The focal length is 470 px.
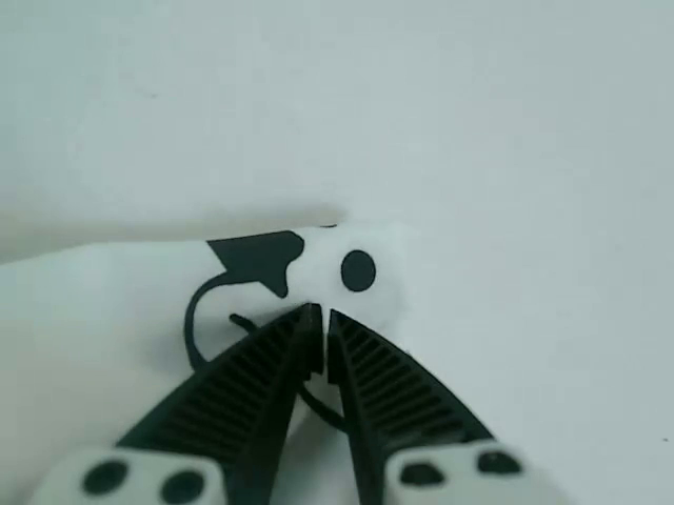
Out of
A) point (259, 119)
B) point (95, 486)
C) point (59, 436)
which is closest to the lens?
point (95, 486)

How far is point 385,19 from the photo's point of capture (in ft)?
0.53

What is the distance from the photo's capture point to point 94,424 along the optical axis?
0.12 m

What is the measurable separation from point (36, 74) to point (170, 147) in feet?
0.12

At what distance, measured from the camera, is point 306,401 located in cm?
13.9

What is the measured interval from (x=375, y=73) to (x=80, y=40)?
0.09 meters

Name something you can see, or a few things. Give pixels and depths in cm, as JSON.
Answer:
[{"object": "white shirt", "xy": [106, 317], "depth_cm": 12.4}]

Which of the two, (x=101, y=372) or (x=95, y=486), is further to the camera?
(x=101, y=372)

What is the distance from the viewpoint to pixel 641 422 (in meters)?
0.18

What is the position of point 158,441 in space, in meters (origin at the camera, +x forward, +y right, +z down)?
(0.085, -0.034, 0.034)

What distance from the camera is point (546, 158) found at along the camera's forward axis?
0.18 metres

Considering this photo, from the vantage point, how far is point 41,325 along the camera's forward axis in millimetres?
120

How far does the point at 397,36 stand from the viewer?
0.530ft

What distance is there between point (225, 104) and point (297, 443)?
101mm

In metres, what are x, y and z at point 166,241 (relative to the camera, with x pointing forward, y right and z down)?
(0.131, -0.050, -0.003)

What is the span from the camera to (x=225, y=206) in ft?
0.45

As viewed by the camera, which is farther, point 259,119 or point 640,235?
point 640,235

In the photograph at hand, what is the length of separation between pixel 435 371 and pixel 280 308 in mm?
55
